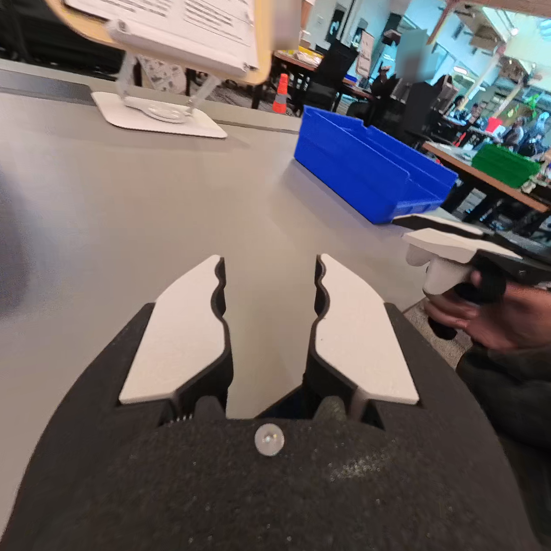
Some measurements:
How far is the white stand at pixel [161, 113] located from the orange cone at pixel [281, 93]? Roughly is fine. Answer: ~1687 mm
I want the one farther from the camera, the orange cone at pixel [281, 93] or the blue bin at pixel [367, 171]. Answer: the orange cone
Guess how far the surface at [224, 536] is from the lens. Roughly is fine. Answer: ~38 mm
